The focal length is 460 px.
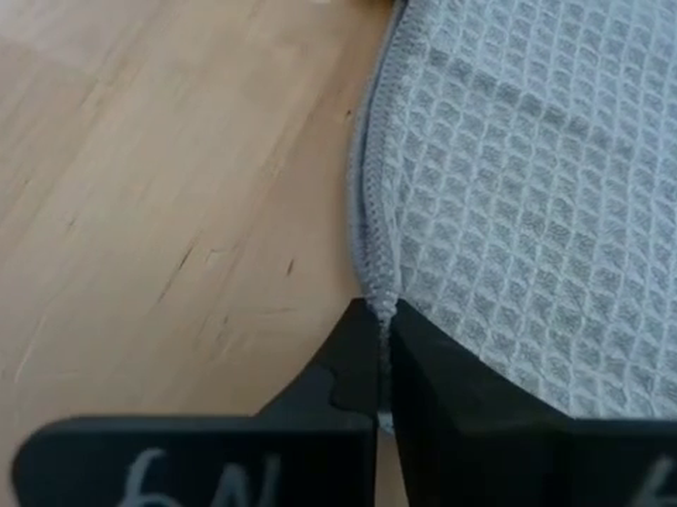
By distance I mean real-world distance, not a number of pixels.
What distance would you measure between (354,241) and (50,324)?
71mm

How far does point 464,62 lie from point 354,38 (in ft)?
0.114

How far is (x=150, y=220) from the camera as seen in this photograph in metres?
0.106

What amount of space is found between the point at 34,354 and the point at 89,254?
0.024 m

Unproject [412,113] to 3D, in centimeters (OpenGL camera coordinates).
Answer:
(2.1, 4.0, -13.0)

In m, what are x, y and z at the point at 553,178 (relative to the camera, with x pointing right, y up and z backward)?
(0.062, 0.022, -0.134)

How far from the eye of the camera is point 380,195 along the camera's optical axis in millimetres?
120

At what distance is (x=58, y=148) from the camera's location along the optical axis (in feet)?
0.350

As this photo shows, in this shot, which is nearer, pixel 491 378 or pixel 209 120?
pixel 491 378

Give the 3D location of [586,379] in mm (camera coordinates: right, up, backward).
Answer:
(65, -33, -120)

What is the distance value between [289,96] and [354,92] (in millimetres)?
18

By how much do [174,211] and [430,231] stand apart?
0.065 meters

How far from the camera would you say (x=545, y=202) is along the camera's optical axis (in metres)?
0.131

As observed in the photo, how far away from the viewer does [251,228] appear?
0.358ft

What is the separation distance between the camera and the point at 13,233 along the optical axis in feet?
0.328

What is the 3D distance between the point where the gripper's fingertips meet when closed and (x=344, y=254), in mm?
20

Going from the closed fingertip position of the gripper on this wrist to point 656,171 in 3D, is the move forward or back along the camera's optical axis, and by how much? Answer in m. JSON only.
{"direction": "forward", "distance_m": 0.031}

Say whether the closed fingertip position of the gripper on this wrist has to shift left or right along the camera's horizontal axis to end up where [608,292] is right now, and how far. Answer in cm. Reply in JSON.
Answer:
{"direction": "right", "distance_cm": 6.7}

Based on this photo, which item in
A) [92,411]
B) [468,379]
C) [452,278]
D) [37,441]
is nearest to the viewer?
[37,441]

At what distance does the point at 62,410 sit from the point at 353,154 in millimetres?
90

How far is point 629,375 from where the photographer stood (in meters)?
0.122

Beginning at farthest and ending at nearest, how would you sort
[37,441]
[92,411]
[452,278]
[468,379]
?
1. [452,278]
2. [92,411]
3. [468,379]
4. [37,441]

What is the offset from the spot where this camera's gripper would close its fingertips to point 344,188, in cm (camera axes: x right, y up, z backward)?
(-0.6, 3.6, -0.8)

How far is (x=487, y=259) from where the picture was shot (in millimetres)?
124

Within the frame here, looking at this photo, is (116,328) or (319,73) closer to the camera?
(116,328)

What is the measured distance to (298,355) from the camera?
10.4cm

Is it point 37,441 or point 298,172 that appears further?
point 298,172
